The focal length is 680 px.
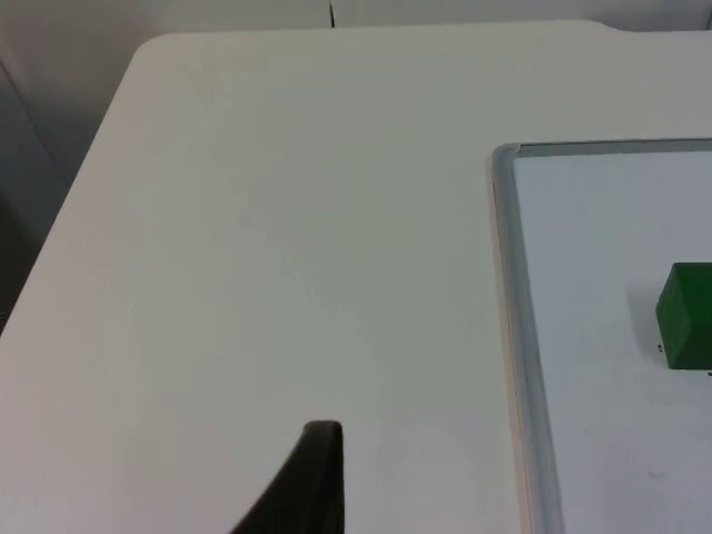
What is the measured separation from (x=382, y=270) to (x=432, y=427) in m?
0.136

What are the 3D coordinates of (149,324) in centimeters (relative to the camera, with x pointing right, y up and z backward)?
(-14.8, -3.1, -48.1)

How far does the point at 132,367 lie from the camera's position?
456 mm

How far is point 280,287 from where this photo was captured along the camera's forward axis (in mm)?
499

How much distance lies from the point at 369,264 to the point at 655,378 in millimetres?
209

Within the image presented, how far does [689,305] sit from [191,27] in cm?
60.7

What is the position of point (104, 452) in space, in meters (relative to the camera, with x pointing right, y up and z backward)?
(-0.154, -0.104, -0.413)

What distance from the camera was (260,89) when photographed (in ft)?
2.242

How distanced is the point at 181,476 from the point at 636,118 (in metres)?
0.483

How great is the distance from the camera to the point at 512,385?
0.435m

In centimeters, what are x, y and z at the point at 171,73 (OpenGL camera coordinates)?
(-19.5, 21.3, -71.2)

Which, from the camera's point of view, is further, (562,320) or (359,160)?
(359,160)

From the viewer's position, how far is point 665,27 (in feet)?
2.439

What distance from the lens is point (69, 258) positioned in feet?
1.741

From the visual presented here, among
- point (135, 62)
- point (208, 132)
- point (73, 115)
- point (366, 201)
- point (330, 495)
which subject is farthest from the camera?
point (73, 115)

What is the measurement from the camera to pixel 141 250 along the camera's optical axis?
0.533 m

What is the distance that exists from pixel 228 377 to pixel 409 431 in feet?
0.406

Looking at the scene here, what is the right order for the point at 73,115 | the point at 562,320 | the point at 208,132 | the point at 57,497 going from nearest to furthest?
1. the point at 57,497
2. the point at 562,320
3. the point at 208,132
4. the point at 73,115

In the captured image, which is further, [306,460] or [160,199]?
[160,199]

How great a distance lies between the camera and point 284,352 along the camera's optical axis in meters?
0.459

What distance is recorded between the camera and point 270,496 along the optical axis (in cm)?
9.1

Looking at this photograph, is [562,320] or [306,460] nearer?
[306,460]

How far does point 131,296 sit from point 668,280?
36.7 cm
